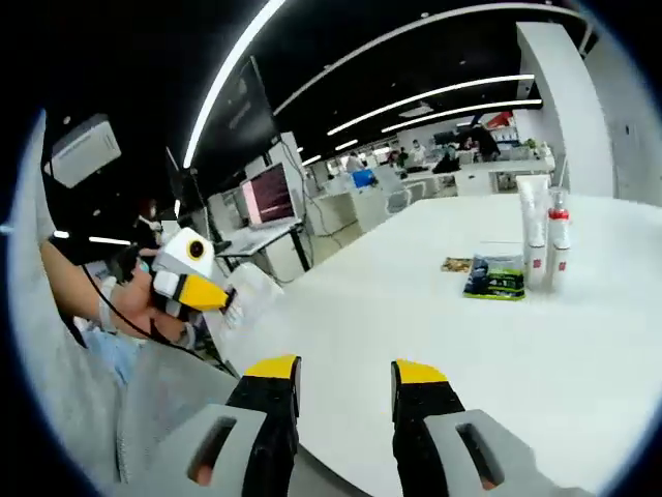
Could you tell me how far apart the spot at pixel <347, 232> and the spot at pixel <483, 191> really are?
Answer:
about 227 cm
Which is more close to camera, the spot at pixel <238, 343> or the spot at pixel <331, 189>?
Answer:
the spot at pixel <238, 343>
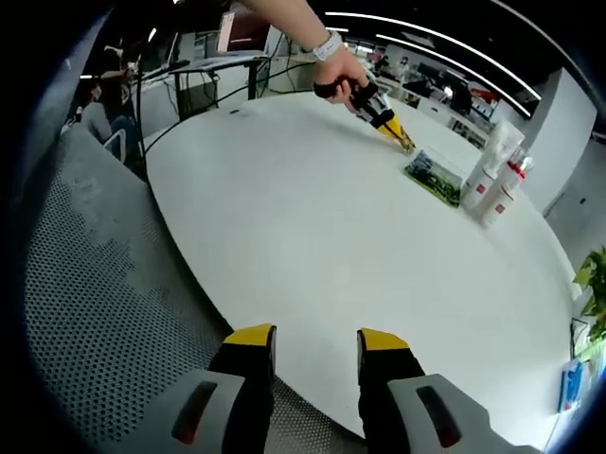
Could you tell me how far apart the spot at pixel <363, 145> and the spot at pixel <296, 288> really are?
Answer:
about 30 cm
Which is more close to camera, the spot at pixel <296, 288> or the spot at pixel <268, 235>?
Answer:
the spot at pixel <296, 288>
